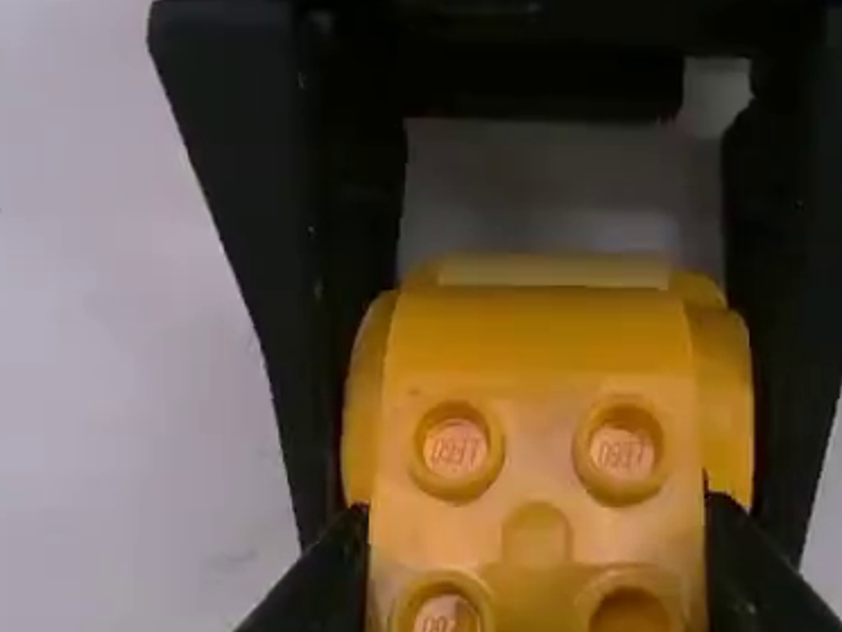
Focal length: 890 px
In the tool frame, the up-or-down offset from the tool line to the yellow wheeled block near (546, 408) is 1.8 cm up.
